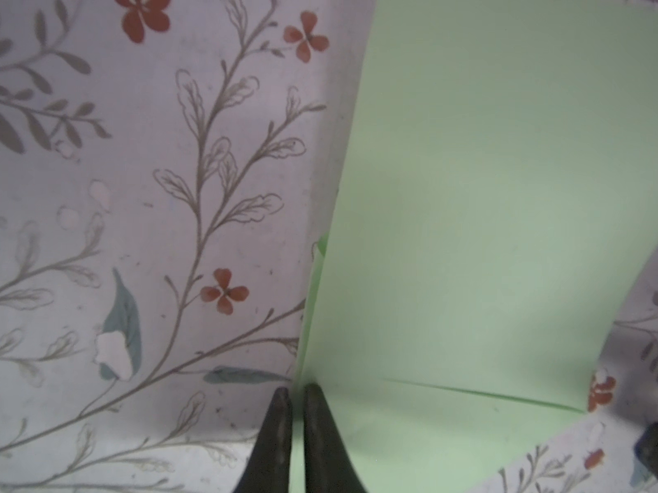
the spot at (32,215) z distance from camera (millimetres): 73
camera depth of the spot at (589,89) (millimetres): 94
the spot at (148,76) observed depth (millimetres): 73
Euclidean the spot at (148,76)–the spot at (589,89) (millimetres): 133
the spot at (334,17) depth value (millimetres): 79
